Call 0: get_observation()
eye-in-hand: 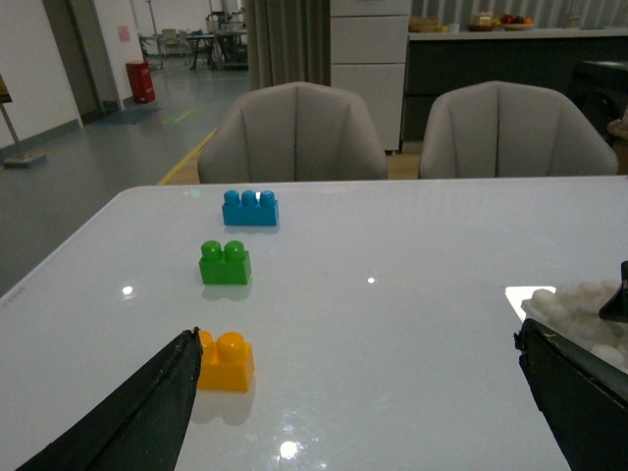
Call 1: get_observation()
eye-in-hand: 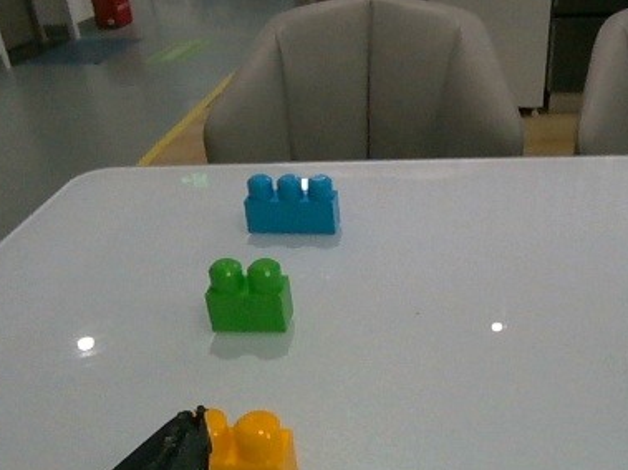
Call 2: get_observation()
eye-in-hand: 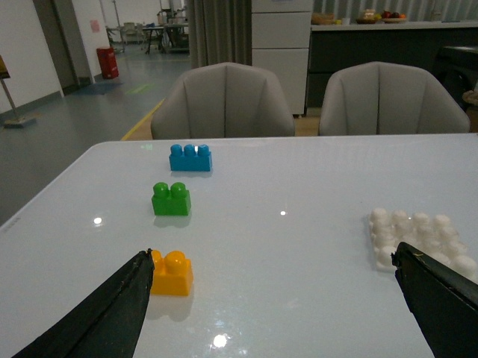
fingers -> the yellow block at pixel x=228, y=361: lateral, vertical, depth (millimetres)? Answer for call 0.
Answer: left: 90 millimetres, down: 217 millimetres, forward: 189 millimetres
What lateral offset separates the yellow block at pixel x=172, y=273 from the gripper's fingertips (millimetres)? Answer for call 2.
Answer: left: 93 millimetres
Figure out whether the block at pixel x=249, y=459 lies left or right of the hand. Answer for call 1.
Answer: left
